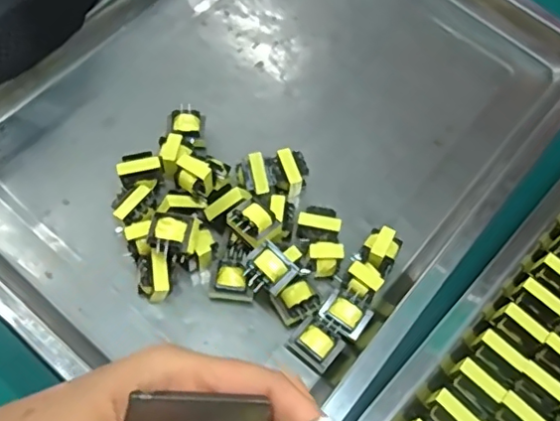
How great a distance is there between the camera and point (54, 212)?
0.33m

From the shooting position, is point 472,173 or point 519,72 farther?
point 519,72

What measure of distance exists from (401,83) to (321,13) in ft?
0.27

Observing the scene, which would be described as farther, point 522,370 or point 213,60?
point 213,60

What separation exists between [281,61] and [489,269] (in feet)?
0.65

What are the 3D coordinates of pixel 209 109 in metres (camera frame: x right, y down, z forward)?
(-0.047, -0.067, 0.370)

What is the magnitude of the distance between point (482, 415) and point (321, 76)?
0.24 meters

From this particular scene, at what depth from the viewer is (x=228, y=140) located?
36.0 cm

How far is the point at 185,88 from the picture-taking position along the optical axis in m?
0.38

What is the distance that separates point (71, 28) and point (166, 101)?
0.07 m

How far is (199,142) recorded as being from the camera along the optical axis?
0.35 meters

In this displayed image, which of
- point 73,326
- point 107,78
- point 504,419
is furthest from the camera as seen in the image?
point 107,78

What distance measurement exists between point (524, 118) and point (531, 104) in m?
0.02

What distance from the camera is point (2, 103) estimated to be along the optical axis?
35.0 centimetres

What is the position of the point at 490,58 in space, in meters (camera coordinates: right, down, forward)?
(0.154, -0.111, 0.407)

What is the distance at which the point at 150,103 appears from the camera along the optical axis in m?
0.37

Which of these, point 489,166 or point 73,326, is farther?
point 489,166

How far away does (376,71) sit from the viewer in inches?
15.79

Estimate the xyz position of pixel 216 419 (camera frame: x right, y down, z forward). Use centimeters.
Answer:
(-2.3, 7.7, 20.7)

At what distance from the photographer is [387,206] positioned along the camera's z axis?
0.35 meters

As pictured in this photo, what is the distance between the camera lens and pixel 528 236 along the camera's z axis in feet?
1.06

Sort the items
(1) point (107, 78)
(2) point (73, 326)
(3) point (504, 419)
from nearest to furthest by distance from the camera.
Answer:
1. (3) point (504, 419)
2. (2) point (73, 326)
3. (1) point (107, 78)

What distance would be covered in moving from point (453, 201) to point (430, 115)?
0.07 meters
